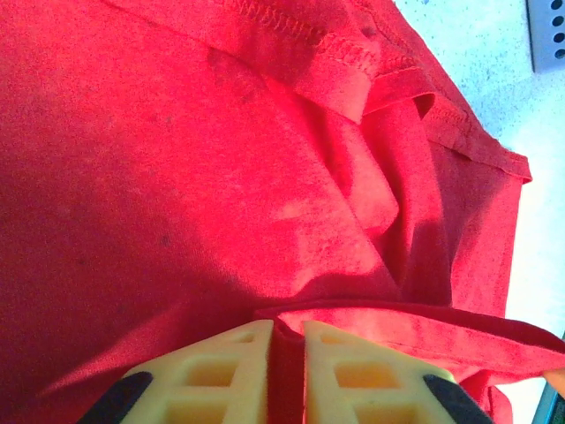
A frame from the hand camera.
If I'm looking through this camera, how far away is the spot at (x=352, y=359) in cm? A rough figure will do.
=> Approximately 7 centimetres.
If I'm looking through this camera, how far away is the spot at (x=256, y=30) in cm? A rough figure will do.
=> Approximately 11 centimetres.
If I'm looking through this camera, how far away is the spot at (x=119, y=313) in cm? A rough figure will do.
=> Approximately 9 centimetres.
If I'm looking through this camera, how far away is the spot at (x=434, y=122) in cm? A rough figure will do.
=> Approximately 20 centimetres.
